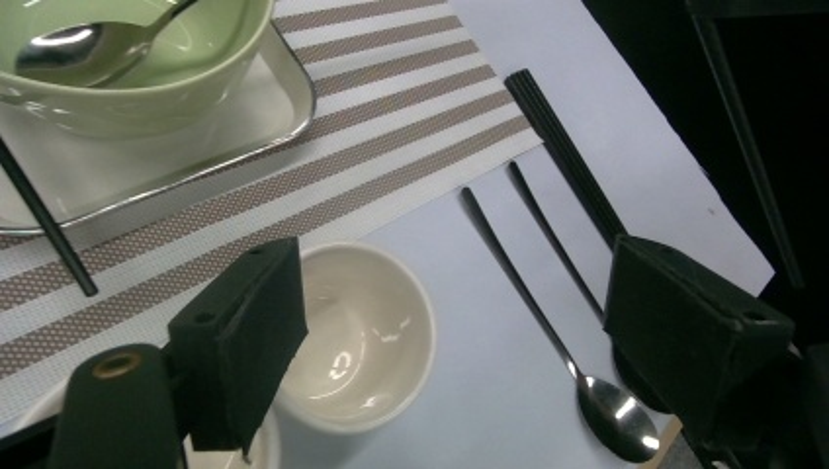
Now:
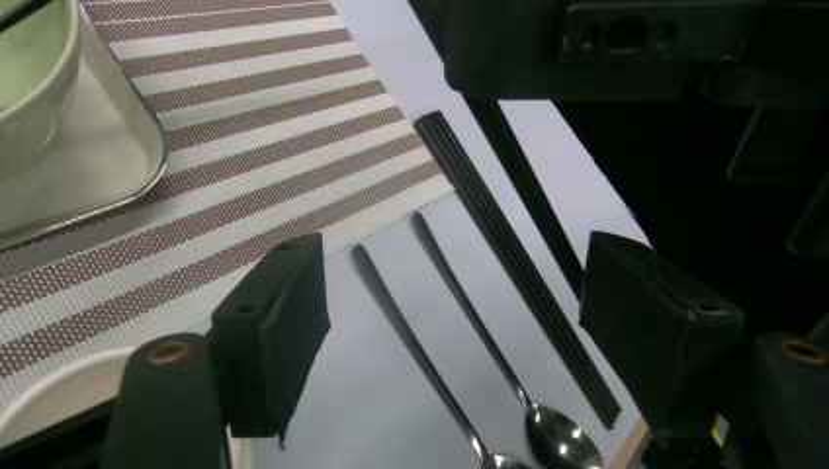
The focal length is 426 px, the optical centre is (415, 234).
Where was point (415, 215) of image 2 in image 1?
[511, 164]
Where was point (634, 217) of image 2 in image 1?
[705, 174]
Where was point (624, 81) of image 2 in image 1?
moved
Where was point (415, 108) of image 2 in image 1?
[505, 66]
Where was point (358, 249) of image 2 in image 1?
[466, 191]
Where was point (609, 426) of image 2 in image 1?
hidden
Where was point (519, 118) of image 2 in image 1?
[597, 77]
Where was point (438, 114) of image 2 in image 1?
[526, 72]
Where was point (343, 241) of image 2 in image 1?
[451, 184]
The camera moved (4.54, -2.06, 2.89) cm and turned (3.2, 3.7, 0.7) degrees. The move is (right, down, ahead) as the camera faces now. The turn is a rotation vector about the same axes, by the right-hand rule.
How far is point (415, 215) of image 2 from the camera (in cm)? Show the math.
Match in image 1: (511, 164)
Lens distortion: small
Corrected for the turn = (511, 164) rotated by (-3.2, -3.7, -0.7) degrees = (481, 188)
Shift in x = 481 - 415 = 66 px
Pixels from centre = 481 - 415 = 66 px
Depth = (focal length · move right - pixels from centre · move ahead) / shift = (426 · 4.54 - 66 · 2.89) / 66 = (1934.04 - 190.74) / 66 = 1743.3 / 66 = 26.4 cm
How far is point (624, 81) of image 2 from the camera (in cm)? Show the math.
Match in image 1: it moved, so can't triangulate
Estimated depth ≈ 6.7 cm
